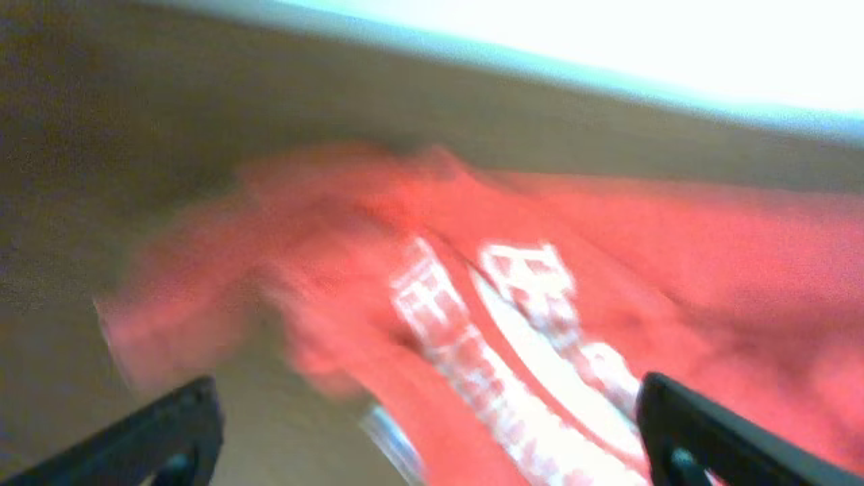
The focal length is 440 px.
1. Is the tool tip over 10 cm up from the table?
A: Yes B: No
A
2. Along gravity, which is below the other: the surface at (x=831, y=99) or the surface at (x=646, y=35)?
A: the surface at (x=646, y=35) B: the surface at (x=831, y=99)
B
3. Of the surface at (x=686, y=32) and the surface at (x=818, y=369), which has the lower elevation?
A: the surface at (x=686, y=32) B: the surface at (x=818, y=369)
B
